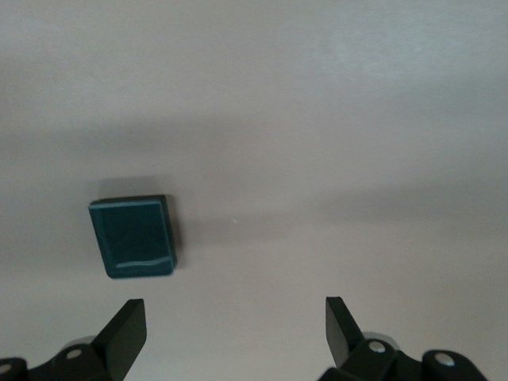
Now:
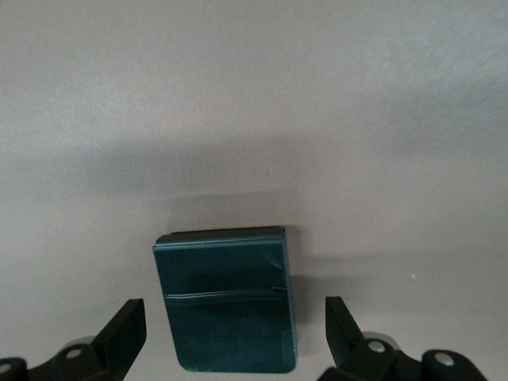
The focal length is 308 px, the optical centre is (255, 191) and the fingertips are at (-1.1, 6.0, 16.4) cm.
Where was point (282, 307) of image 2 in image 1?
[162, 239]
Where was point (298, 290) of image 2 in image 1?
[175, 230]
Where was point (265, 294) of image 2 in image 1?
[153, 231]
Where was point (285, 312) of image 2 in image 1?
[164, 242]
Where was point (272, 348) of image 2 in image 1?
[159, 262]
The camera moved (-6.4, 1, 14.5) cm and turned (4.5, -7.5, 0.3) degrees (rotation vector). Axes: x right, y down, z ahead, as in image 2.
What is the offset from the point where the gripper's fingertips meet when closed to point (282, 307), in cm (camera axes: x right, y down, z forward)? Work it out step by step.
Same point in image 1: (162, 239)
Lens distortion: small
Without the rotation = (162, 239) rotated by (-4.5, 7.5, -0.3) degrees = (204, 263)
Parallax in x = 204 - 282 = -78 px
Pixels from centre = 204 - 255 = -51 px
Depth = (focal length * move right - pixels from centre * move ahead) / parallax = (308 * (-6.4) - (-51) * 14.5) / (-78) = (-1971.2 - (-739.5)) / (-78) = -1231.7 / (-78) = 15.8 cm
Right of the camera = (x - centre x) * depth / focal length = (282 - 255) * 15.8 / 308 = 1.4 cm
Down from the camera = (y - centre y) * depth / focal length = (307 - 191) * 15.8 / 308 = 6.0 cm
Offset = (right, down, depth) - fingertips = (1.4, 6.0, 15.8) - (-1.1, 6.0, 16.4) = (2.5, 0.0, -0.6) cm
Would the fingertips close on that exact spot? maybe
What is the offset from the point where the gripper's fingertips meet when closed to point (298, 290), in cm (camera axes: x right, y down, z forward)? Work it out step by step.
Same point in image 1: (175, 230)
Lens distortion: small
Without the rotation = (175, 230) rotated by (-4.5, 7.5, -0.3) degrees = (216, 254)
Parallax in x = 216 - 298 = -82 px
Pixels from centre = 216 - 255 = -39 px
Depth = (focal length * move right - pixels from centre * move ahead) / parallax = (308 * (-6.4) - (-39) * 14.5) / (-82) = (-1971.2 - (-565.5)) / (-82) = -1405.7 / (-82) = 17.1 cm
Right of the camera = (x - centre x) * depth / focal length = (298 - 255) * 17.1 / 308 = 2.4 cm
Down from the camera = (y - centre y) * depth / focal length = (290 - 191) * 17.1 / 308 = 5.5 cm
Offset = (right, down, depth) - fingertips = (2.4, 5.5, 17.1) - (-1.1, 6.0, 16.4) = (3.5, -0.5, 0.7) cm
Would the fingertips close on that exact spot? maybe
